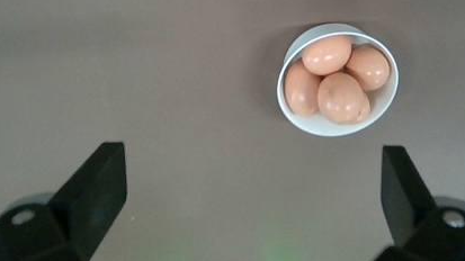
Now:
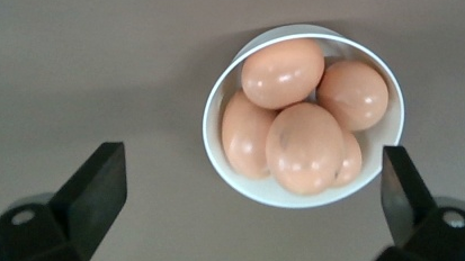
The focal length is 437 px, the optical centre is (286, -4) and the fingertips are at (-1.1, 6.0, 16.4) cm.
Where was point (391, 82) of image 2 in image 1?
[391, 63]
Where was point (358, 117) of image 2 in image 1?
[370, 82]
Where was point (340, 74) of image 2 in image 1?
[360, 56]
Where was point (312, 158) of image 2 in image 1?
[346, 103]
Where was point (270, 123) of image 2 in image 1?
[319, 83]
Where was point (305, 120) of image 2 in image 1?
[342, 82]
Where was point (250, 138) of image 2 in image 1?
[304, 92]
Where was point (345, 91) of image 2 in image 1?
[363, 67]
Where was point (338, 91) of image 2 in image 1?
[359, 66]
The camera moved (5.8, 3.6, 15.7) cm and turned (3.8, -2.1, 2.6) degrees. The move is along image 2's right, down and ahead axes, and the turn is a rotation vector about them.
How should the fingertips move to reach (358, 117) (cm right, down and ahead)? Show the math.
Same point in image 1: (370, 82)
Lens distortion: small
With the camera's turn undone = (370, 82) rotated by (-3.8, 2.1, -2.6) degrees = (393, 109)
Disparity in x = 393 - 358 = 35 px
Pixels from centre = 393 - 286 = 107 px
Depth = (focal length · move right - pixels from centre · move ahead) / disparity = (437 · 5.8 - 107 · 15.7) / 35 = (2534.6 - 1679.9) / 35 = 854.7 / 35 = 24.4 cm
Right of the camera = (x - centre x) · depth / focal length = (358 - 286) · 24.4 / 437 = 4.0 cm
Down from the camera = (y - centre y) · depth / focal length = (117 - (-4)) · 24.4 / 437 = 6.8 cm
Offset = (right, down, depth) - fingertips = (4.0, 6.8, 24.4) - (-1.1, 6.0, 16.4) = (5.1, 0.8, 8.0) cm
Between the fingers? no
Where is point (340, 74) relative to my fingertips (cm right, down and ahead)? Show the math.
Same point in image 1: (360, 56)
Lens distortion: small
With the camera's turn undone = (360, 56) rotated by (-3.8, 2.1, -2.6) degrees = (381, 83)
Disparity in x = 381 - 340 = 41 px
Pixels from centre = 381 - 286 = 95 px
Depth = (focal length · move right - pixels from centre · move ahead) / disparity = (437 · 5.8 - 95 · 15.7) / 41 = (2534.6 - 1491.5) / 41 = 1043.1 / 41 = 25.4 cm
Right of the camera = (x - centre x) · depth / focal length = (340 - 286) · 25.4 / 437 = 3.1 cm
Down from the camera = (y - centre y) · depth / focal length = (74 - (-4)) · 25.4 / 437 = 4.5 cm
Offset = (right, down, depth) - fingertips = (3.1, 4.5, 25.4) - (-1.1, 6.0, 16.4) = (4.2, -1.5, 9.0) cm
Between the fingers? no
